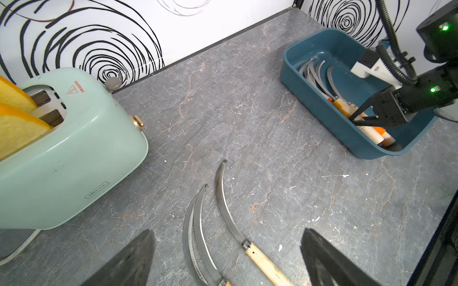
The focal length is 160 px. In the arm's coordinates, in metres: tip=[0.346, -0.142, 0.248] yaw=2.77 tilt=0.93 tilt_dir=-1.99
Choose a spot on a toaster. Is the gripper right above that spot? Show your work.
Toaster: at (56, 176)
Spot straight below the gripper: (219, 230)
Error right in the picture ~ -0.223 m
Error up in the picture ~ 0.062 m
Picture right, in the arm's axes = (cos(yaw), sin(yaw)) = (cos(2.77), sin(2.77)) = (-0.932, 0.363)
Picture up, in the arm's axes = (-sin(yaw), cos(yaw)) = (-0.363, -0.932)
Move = error right * picture right + error up * picture up = -0.223 * (-0.932, 0.363) + 0.062 * (-0.363, -0.932) = (0.185, -0.139) m
New position = tip + move = (0.346, -0.142) + (0.185, -0.139) = (0.531, -0.281) m
Length of the move = sqrt(0.185**2 + (-0.139)**2) = 0.231 m
Lined up (within 0.02 m)? 0.231 >= 0.02, so no
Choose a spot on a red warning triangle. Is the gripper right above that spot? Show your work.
Red warning triangle: at (72, 90)
Spot straight below the gripper: (219, 230)
Error right in the picture ~ -0.212 m
Error up in the picture ~ 0.165 m
Picture right, in the arm's axes = (cos(yaw), sin(yaw)) = (cos(2.77), sin(2.77)) = (-0.932, 0.363)
Picture up, in the arm's axes = (-sin(yaw), cos(yaw)) = (-0.363, -0.932)
Move = error right * picture right + error up * picture up = -0.212 * (-0.932, 0.363) + 0.165 * (-0.363, -0.932) = (0.138, -0.231) m
New position = tip + move = (0.346, -0.142) + (0.138, -0.231) = (0.484, -0.373) m
Length of the move = sqrt(0.138**2 + (-0.231)**2) = 0.269 m
Lined up (within 0.02 m)? 0.269 >= 0.02, so no
